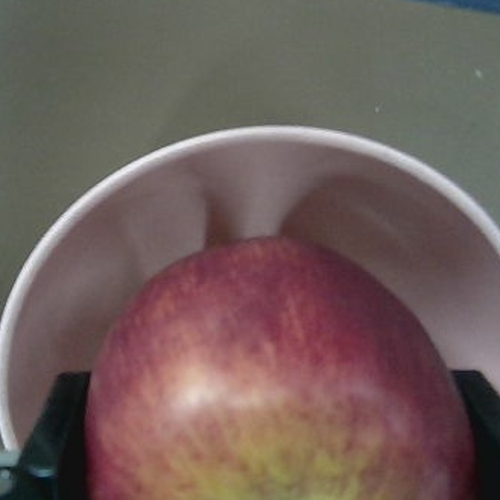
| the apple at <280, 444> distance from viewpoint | 4.3 in |
